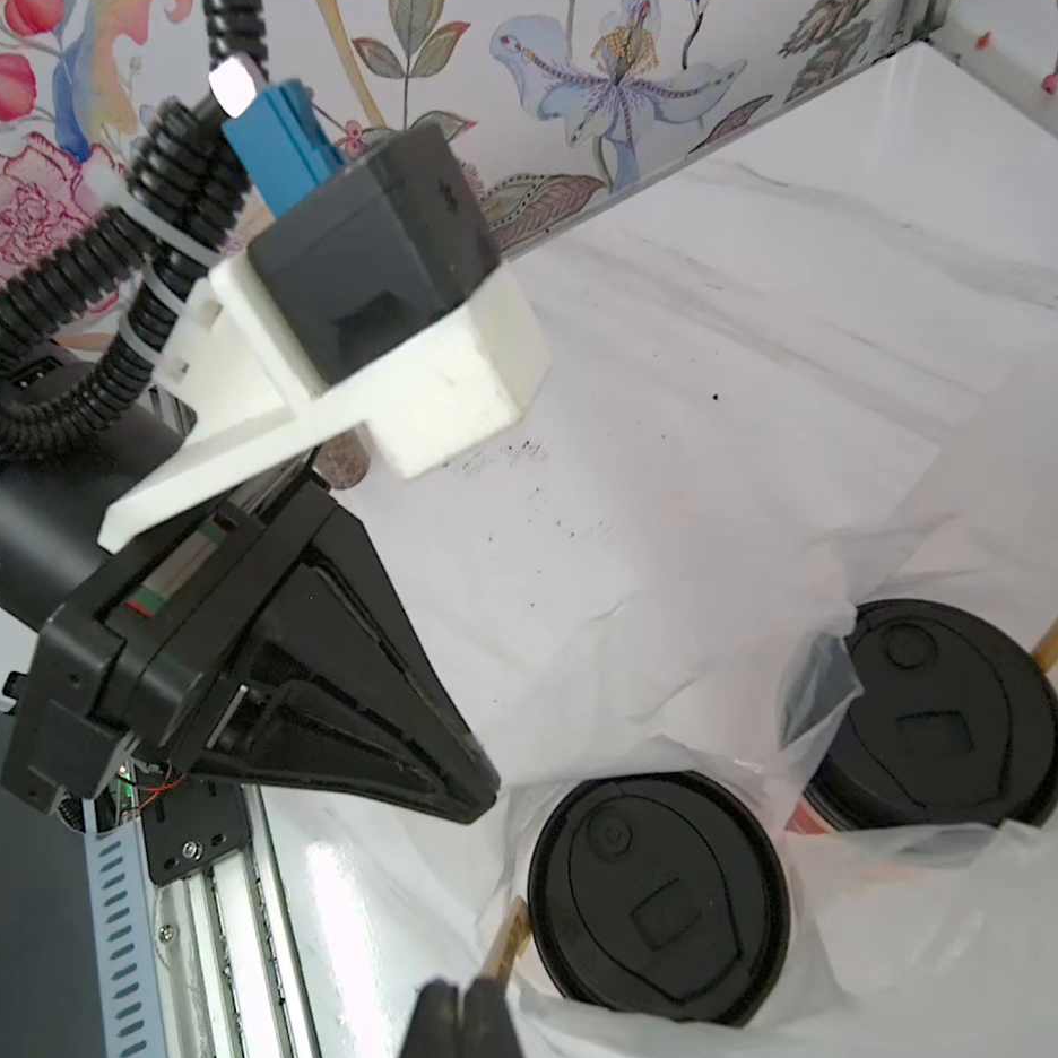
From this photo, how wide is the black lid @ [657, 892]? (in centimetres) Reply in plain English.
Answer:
The black lid @ [657, 892] has a width of 8.4 cm.
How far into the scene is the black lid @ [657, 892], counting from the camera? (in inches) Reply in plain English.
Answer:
From the lens, the black lid @ [657, 892] is about 9.9 in away.
